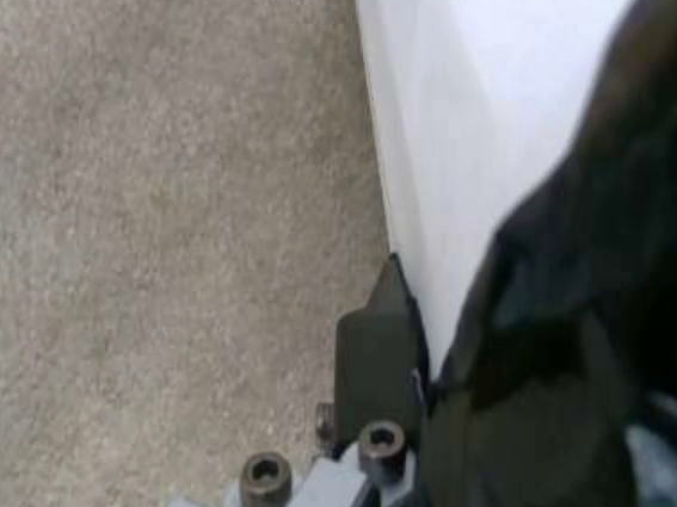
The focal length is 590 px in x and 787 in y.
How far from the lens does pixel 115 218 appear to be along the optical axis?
0.826 ft

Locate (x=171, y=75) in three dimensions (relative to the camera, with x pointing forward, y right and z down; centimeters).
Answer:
(26.4, -7.3, -5.8)

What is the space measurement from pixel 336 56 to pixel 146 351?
139mm

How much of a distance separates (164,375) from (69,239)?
5.7 cm

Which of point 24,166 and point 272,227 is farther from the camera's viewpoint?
point 272,227

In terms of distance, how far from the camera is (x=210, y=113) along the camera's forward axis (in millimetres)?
269

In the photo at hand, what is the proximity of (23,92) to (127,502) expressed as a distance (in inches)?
5.27

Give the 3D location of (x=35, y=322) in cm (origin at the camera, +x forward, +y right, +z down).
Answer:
(23.9, -12.2, 2.1)

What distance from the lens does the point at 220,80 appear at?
0.272 metres

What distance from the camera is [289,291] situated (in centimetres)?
27.8

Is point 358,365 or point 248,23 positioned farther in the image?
point 248,23

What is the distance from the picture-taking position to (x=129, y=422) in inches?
9.84

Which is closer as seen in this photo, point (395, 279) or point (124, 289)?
point (395, 279)

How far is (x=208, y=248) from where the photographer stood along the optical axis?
265mm

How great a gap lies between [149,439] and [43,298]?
6.1 cm

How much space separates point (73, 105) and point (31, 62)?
1.9cm

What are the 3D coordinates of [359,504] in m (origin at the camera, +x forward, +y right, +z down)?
(0.081, 0.003, 0.027)

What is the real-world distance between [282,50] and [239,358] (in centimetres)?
11.1

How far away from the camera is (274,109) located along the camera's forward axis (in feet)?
0.919

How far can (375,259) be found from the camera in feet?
0.971

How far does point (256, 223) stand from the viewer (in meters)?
0.274

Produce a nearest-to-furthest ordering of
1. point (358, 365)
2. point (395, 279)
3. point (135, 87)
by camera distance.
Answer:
point (358, 365) → point (395, 279) → point (135, 87)

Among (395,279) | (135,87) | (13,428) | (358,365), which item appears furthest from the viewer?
(135,87)
